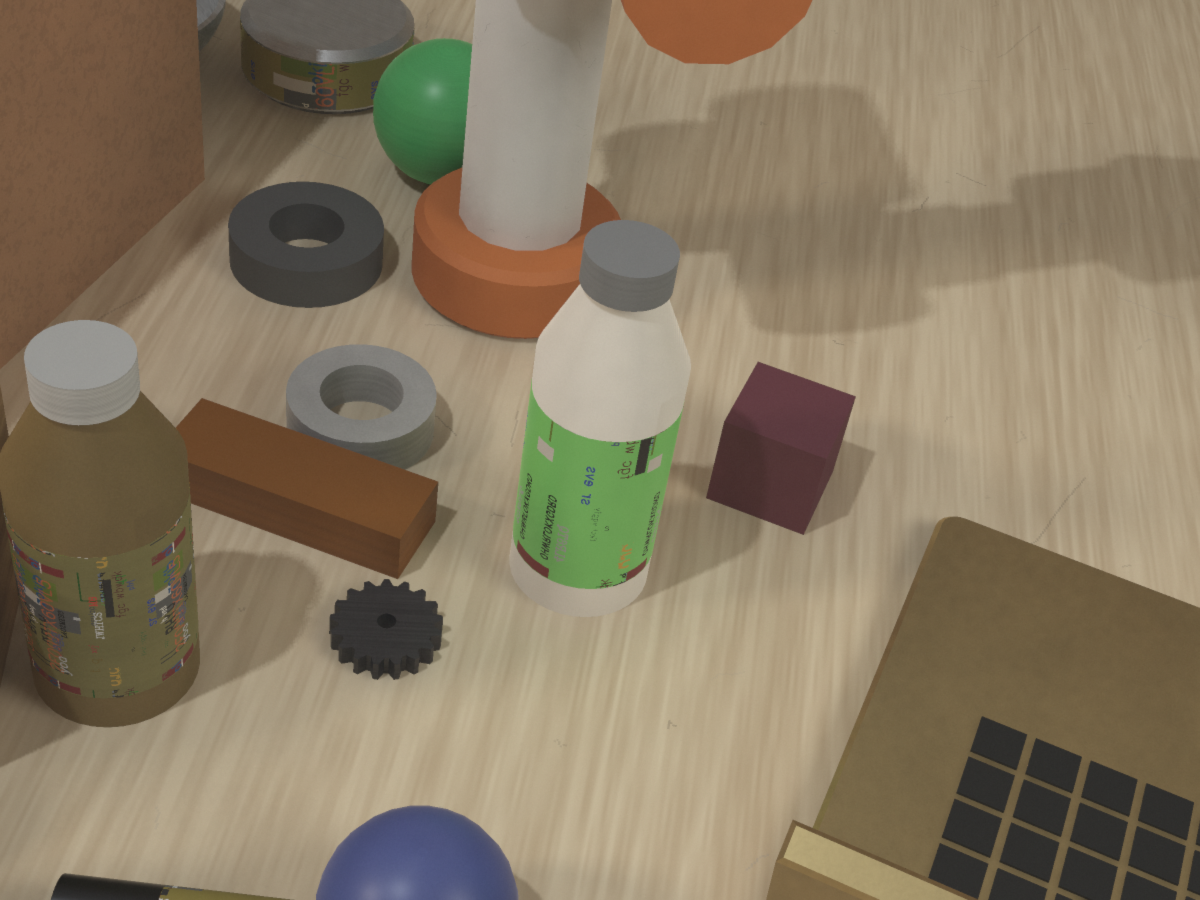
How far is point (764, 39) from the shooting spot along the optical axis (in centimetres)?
55.4

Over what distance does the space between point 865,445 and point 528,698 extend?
19.7cm

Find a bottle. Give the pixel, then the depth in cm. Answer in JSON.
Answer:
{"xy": [100, 532], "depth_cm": 46.4}

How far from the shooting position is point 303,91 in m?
0.788

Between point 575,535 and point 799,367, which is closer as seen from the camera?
point 575,535

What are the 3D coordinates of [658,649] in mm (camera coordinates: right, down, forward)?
(21, 70, 576)

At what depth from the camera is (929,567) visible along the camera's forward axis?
0.606 m

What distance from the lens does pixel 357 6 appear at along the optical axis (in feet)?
2.662

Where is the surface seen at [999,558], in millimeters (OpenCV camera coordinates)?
(150, 41, 614)

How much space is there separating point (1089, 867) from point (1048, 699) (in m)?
0.068

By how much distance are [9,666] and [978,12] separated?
0.686 m

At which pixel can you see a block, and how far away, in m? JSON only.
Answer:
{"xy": [779, 447], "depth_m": 0.605}

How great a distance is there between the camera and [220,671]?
54.5 cm

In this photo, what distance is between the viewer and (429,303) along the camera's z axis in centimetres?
69.6

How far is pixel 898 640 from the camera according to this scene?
57.7 cm

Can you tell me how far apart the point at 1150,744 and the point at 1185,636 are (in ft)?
0.188

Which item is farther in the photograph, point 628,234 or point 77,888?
point 628,234

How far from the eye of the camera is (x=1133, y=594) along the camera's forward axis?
1.997 ft

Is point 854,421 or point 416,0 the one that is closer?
point 854,421
